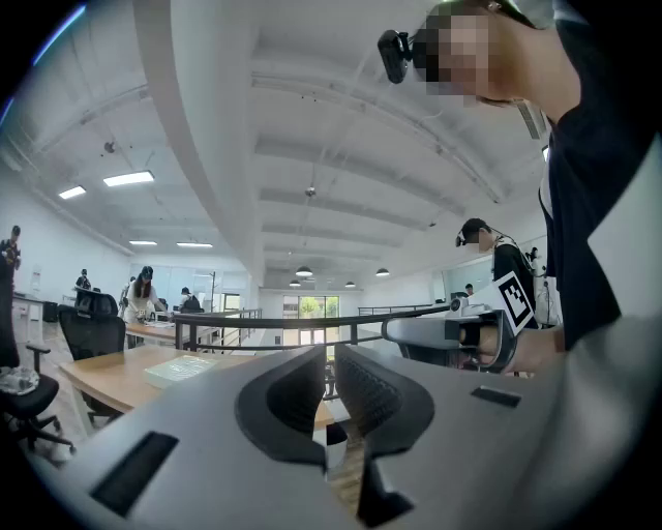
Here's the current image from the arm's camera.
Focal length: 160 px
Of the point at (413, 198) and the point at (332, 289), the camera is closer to the point at (413, 198).
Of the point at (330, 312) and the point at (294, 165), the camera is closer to the point at (294, 165).
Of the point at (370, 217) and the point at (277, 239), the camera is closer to the point at (370, 217).
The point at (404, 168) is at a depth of 275 cm.
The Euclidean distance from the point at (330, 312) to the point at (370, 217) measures 484 cm.
